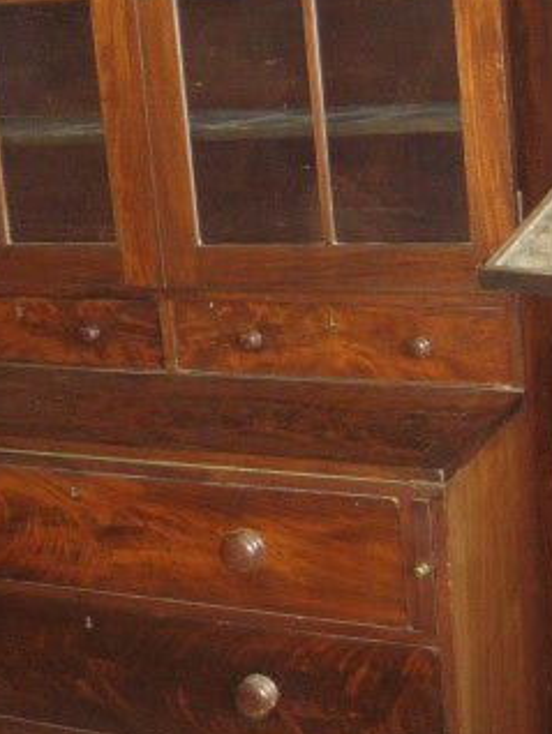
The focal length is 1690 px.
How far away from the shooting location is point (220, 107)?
2.61m

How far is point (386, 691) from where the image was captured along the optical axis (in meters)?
2.37

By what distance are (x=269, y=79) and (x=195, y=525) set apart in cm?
69

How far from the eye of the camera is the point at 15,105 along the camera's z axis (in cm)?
278

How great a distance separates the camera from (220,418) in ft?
8.35

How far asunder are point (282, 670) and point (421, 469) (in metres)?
0.39

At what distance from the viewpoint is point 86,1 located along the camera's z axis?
2.67m

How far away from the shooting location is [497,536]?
2.45 meters

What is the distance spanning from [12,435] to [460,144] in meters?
0.81

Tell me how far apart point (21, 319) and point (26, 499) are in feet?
1.34

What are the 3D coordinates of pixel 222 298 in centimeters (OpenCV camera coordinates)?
(-9, -11, 270)

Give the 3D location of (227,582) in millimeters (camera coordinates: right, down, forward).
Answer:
(-70, 311, 2446)

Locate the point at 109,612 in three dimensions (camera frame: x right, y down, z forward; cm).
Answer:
(-25, 37, 256)

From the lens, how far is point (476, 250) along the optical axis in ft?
8.15

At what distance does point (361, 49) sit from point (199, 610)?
0.86 m

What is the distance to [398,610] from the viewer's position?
2.33 metres

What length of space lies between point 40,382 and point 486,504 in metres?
0.82

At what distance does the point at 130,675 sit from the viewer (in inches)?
101
